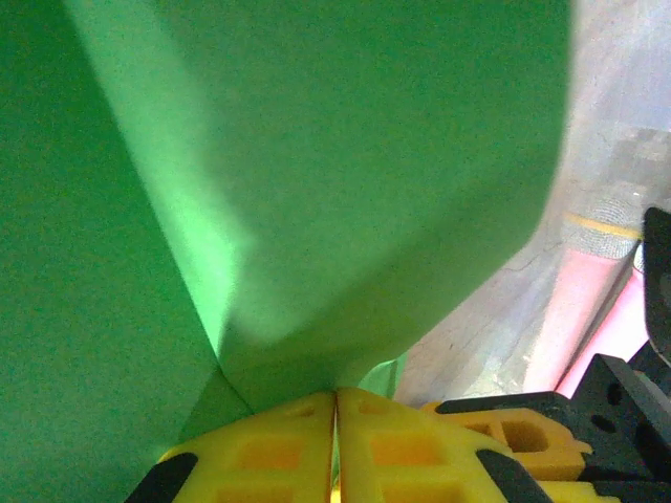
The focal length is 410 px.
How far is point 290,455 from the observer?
7.0 centimetres

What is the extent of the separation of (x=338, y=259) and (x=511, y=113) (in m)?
0.055

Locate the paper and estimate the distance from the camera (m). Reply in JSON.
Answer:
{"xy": [316, 157], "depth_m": 0.060}

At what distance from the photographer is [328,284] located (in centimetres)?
7.3

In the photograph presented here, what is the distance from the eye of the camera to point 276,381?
0.256ft

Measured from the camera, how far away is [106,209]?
1.74 inches

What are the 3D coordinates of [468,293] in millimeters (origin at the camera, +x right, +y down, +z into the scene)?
(41, 12, 122)

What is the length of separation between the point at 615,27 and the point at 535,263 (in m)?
0.078

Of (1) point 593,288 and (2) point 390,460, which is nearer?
(2) point 390,460

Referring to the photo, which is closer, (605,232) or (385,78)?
(385,78)

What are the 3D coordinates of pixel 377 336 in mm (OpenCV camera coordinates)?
(11, 19, 93)

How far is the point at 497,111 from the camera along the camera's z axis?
8.7cm

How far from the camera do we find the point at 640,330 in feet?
0.941

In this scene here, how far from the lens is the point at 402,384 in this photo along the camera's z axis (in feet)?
0.390

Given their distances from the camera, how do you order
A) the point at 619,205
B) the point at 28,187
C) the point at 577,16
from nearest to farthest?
the point at 28,187, the point at 577,16, the point at 619,205

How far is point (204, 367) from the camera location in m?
0.063

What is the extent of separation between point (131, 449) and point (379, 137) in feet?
0.202

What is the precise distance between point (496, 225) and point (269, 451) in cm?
8.1
